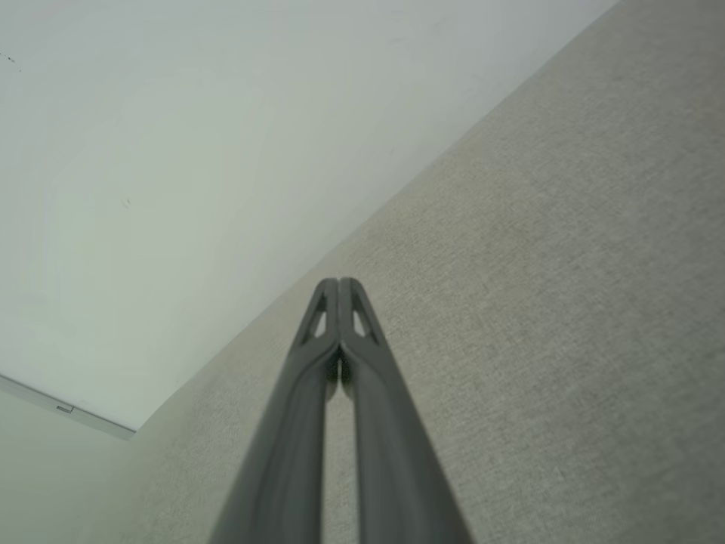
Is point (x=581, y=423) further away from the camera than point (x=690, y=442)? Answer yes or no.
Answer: Yes.
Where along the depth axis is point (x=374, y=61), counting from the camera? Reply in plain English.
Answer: It's 53.7cm away.
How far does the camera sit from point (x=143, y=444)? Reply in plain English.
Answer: The depth is 54.9cm.
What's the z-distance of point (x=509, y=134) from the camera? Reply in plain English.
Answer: 34.1cm from the camera.
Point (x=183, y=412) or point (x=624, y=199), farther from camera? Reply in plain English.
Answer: It would be point (x=183, y=412).
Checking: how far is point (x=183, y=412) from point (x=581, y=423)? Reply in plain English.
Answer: Looks like 50.4cm.
